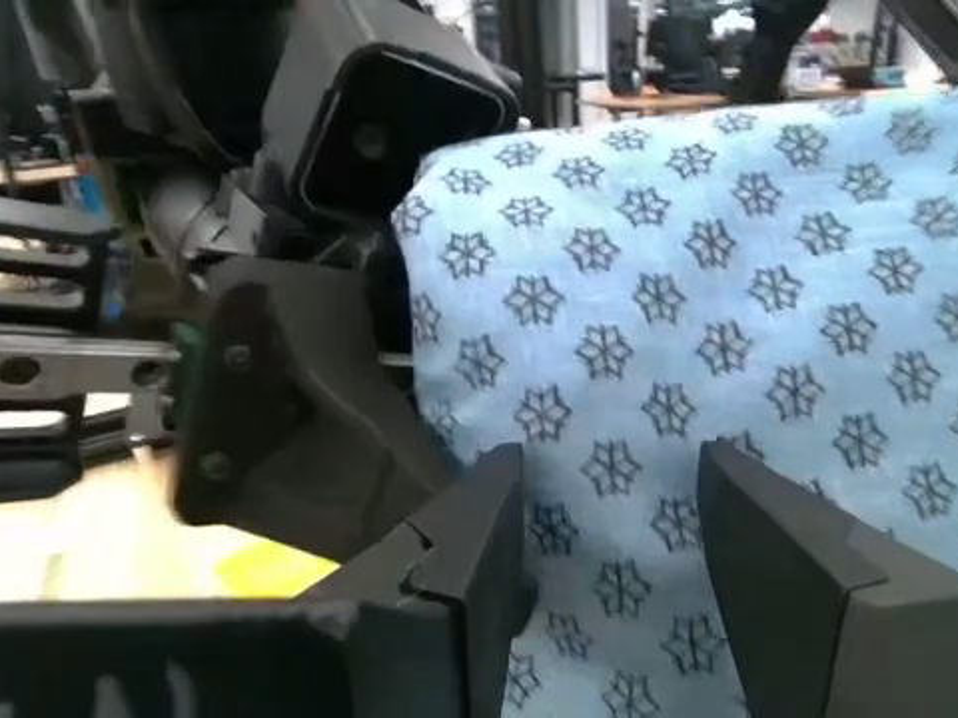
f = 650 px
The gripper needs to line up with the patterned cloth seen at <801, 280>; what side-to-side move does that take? right by 3.7 centimetres
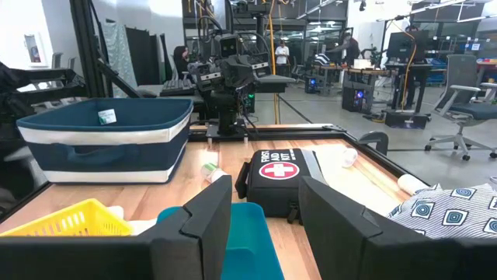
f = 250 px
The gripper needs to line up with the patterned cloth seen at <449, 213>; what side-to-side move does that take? right by 18.0 centimetres
